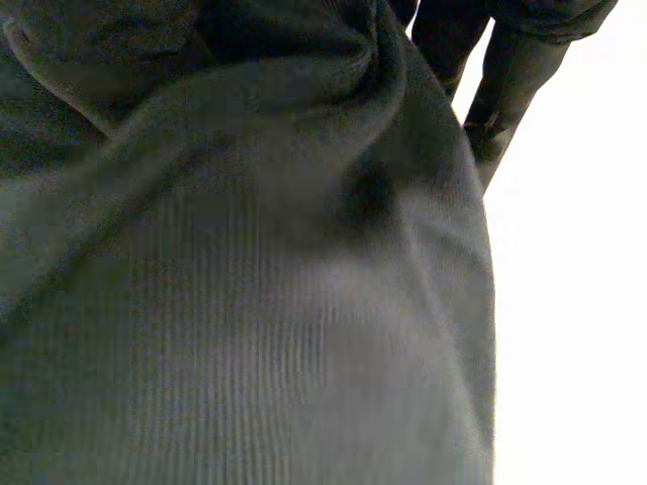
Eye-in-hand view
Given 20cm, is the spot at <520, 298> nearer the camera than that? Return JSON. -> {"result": false}
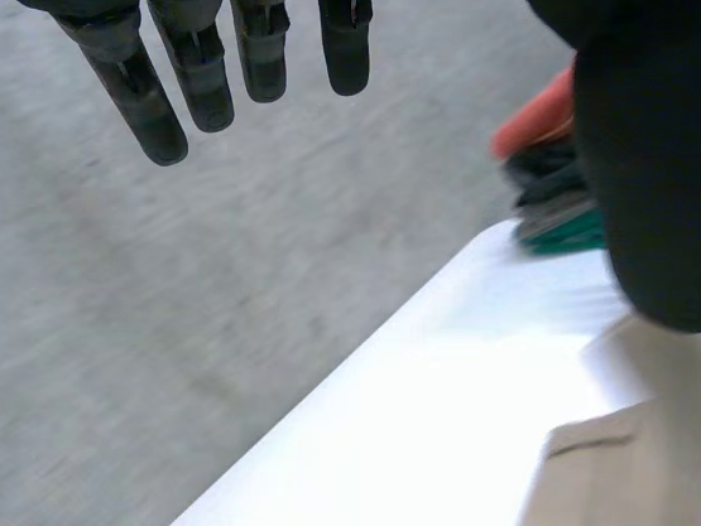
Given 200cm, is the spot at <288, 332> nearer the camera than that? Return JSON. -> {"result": true}
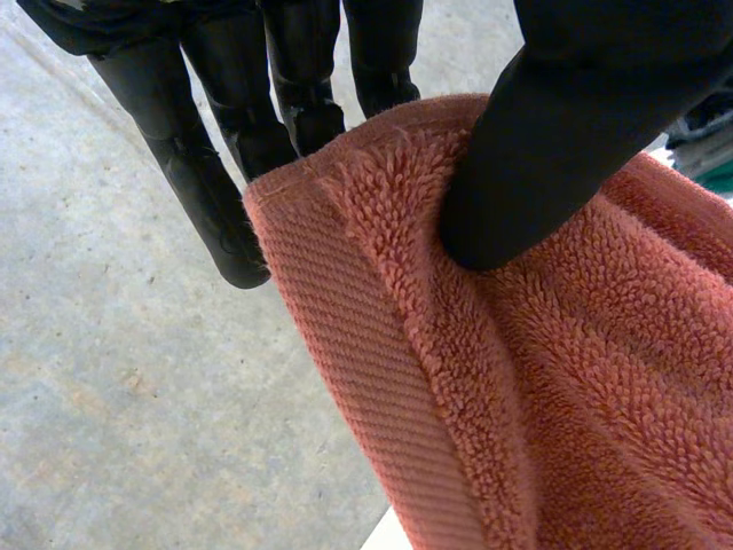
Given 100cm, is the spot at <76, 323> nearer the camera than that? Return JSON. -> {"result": true}
